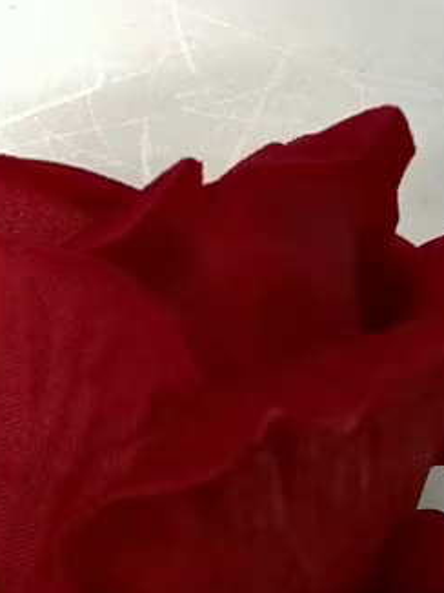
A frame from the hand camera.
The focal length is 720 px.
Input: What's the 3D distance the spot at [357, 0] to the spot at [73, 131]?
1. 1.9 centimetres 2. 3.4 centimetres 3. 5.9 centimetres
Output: 3.
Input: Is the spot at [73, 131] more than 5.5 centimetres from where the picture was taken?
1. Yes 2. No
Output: 1.
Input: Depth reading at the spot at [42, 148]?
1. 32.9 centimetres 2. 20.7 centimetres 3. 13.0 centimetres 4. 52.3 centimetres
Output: 3.
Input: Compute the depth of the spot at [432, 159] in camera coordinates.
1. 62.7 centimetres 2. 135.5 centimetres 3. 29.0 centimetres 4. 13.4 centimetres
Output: 4.
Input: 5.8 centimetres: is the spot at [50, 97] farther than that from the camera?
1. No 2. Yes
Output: 2.
